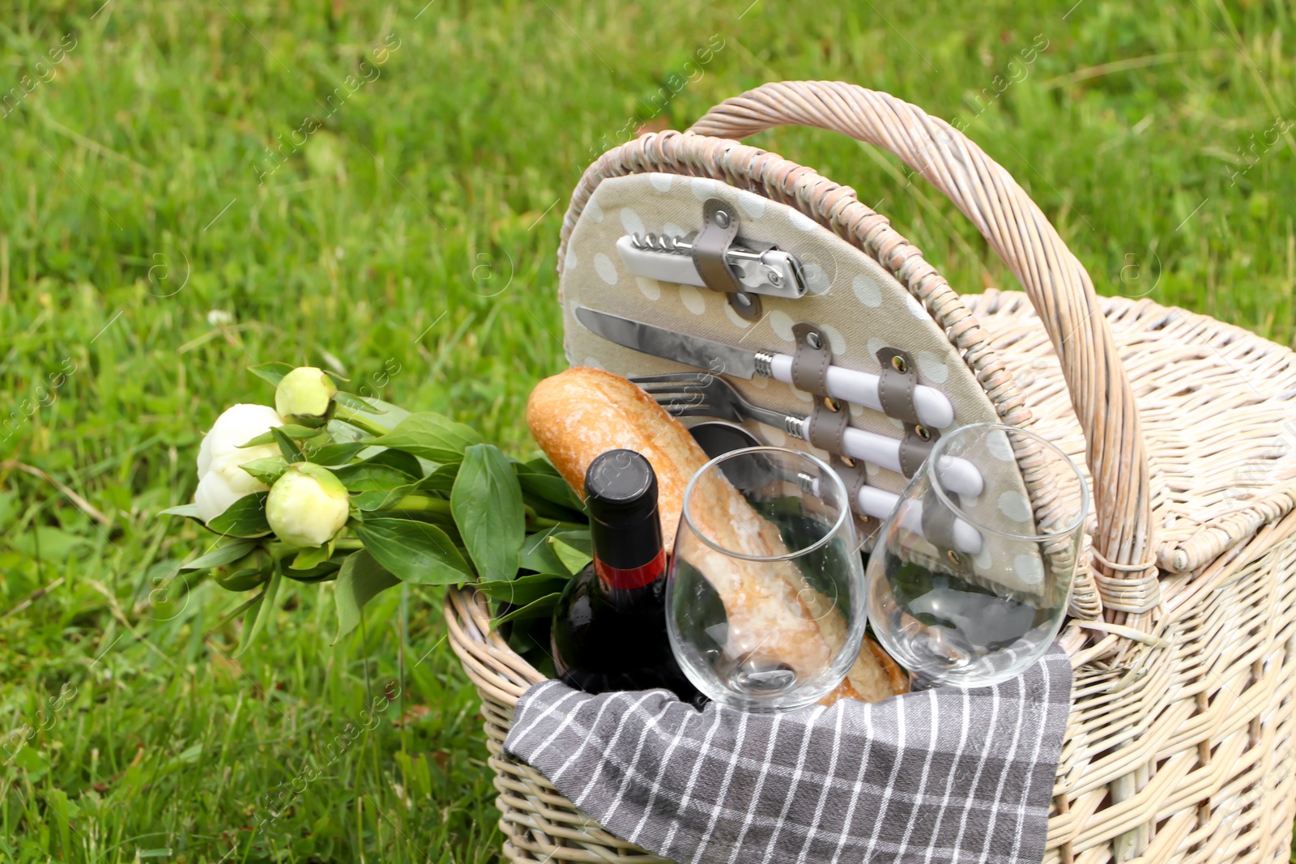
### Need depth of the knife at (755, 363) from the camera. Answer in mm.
911 mm

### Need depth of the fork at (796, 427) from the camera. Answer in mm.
918 mm

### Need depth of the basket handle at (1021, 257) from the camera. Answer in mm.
789 mm

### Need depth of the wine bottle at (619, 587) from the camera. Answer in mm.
786 mm

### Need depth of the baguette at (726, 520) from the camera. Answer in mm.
806 mm

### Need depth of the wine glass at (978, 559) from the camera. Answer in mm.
793 mm

